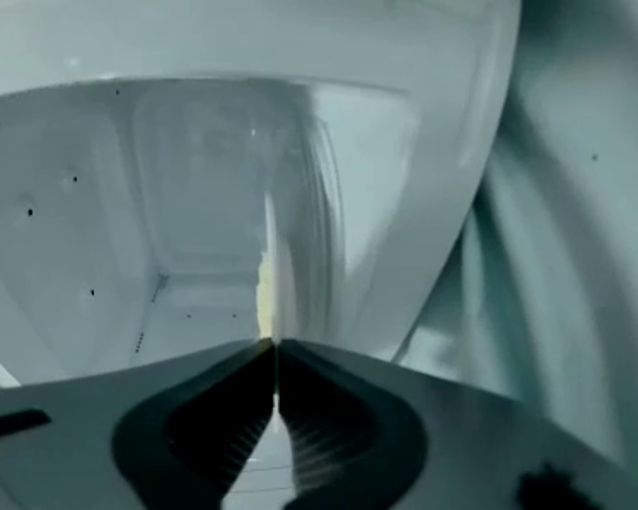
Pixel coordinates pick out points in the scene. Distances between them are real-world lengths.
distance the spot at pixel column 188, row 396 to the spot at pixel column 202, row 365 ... 2 cm.
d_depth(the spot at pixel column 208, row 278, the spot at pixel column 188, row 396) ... 30 cm.
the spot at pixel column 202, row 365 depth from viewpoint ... 8 cm.
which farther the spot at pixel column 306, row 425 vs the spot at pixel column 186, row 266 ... The spot at pixel column 186, row 266.
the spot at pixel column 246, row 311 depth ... 35 cm.
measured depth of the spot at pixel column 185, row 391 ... 6 cm.
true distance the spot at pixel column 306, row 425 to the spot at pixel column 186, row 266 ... 32 cm.
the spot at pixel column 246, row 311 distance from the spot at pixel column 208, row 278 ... 8 cm.
